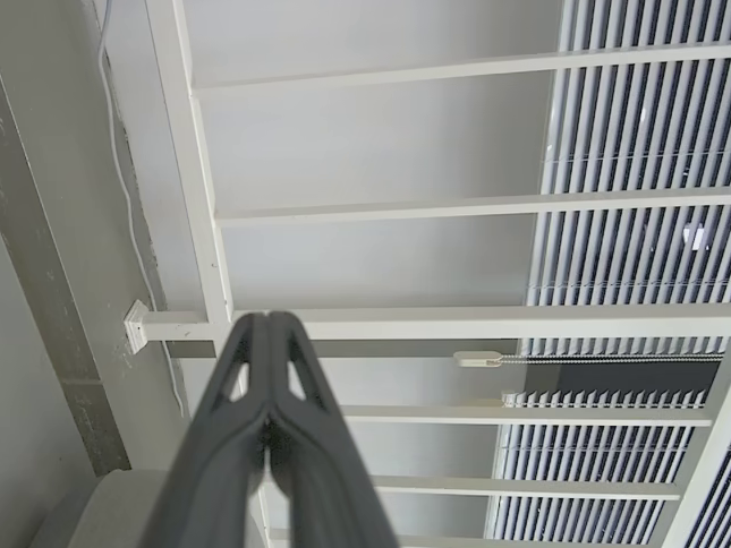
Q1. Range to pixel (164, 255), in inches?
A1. 42.6 inches

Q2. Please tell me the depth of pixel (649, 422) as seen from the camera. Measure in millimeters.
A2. 1046 millimeters

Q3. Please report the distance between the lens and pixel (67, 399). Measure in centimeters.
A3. 79.4 centimeters

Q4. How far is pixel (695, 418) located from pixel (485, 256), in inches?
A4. 16.6 inches

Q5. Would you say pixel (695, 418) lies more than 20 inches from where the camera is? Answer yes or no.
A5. Yes

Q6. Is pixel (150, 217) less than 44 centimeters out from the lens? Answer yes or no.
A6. No

